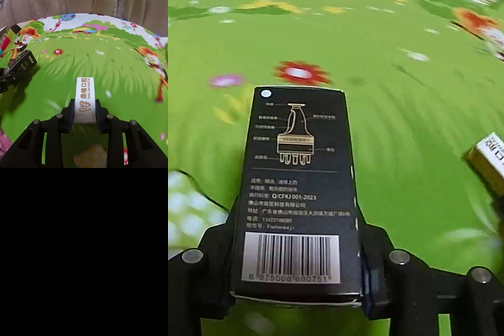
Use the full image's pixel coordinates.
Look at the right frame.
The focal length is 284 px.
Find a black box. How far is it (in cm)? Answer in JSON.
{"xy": [298, 178], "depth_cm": 9.1}
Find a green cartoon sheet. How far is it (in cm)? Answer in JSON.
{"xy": [189, 96], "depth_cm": 18.9}
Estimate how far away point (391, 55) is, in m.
0.250
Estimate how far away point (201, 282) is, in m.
0.069
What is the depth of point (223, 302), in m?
0.066
